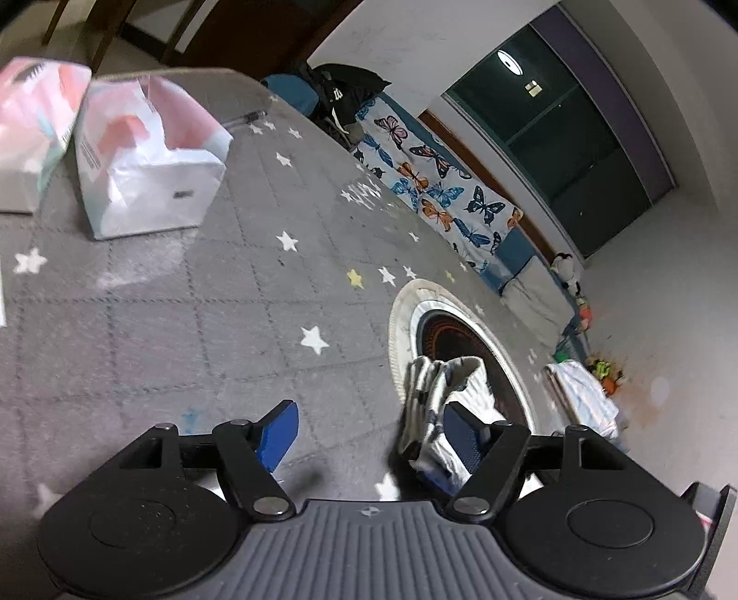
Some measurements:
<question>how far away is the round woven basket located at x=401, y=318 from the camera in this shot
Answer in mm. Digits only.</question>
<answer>329</answer>
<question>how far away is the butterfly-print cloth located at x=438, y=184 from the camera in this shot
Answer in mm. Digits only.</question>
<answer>1687</answer>
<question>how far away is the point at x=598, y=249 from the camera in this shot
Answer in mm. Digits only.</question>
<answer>2549</answer>
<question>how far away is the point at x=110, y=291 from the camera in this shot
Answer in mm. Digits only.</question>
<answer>133</answer>
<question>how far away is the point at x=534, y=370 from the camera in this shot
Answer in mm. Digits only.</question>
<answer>564</answer>
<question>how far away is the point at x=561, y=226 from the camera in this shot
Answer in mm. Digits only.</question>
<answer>2418</answer>
